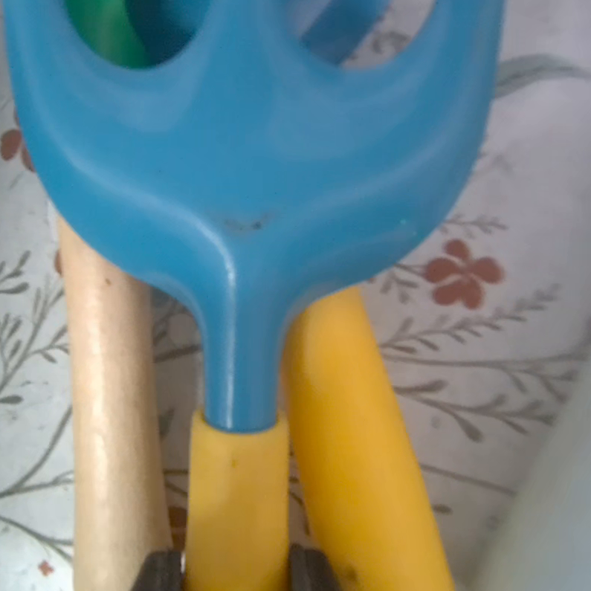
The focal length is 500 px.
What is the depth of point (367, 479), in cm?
9.0
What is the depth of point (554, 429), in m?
0.094
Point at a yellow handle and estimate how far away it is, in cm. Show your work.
Pixel: (360, 476)
Opposite edges: (321, 548), (434, 515)
Size in pixels = √((434 − 321)² + (548 − 515)²) = 118 px
Physical size ≈ 2.2 cm
Depth = focal length × physical size ÷ size in pixels = 500 × 2.2 ÷ 118 = 9.3 cm
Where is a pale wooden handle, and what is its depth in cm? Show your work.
Pixel: (123, 522)
Opposite edges: (73, 422), (156, 418)
Size in pixels = √((156 − 73)² + (422 − 418)²) = 83 px
Physical size ≈ 1.7 cm
Depth = focal length × physical size ÷ size in pixels = 500 × 1.7 ÷ 83 = 10.2 cm
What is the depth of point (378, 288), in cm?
11.0
